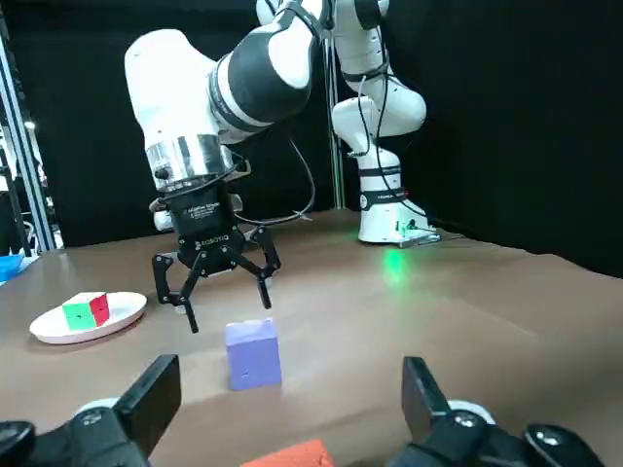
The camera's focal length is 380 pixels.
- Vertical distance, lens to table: 26.8 cm
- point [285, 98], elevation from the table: 32.8 cm
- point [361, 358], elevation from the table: 0.0 cm
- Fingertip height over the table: 18.4 cm
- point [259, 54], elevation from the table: 37.6 cm
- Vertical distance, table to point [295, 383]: 0.0 cm
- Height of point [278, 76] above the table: 35.0 cm
